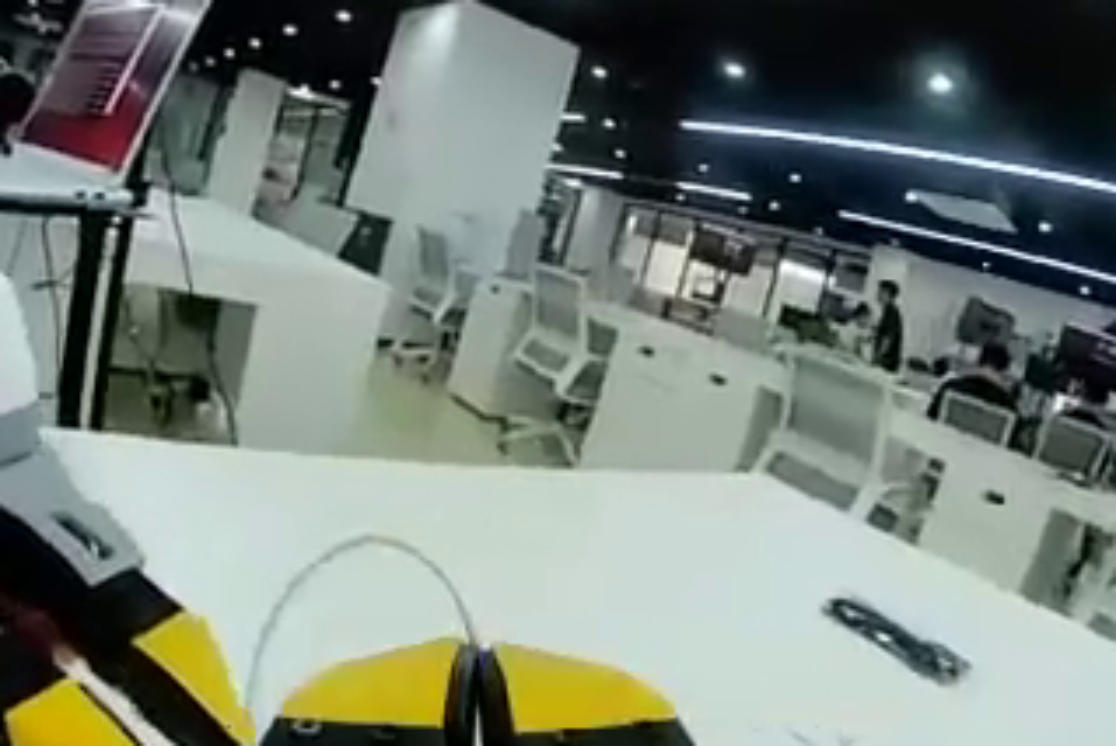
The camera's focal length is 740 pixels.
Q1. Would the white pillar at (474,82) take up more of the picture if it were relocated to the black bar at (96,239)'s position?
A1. Yes.

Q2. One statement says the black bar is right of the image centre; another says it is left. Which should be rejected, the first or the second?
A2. The first.

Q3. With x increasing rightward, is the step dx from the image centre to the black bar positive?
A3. No.

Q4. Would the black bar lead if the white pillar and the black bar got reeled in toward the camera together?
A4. Yes.

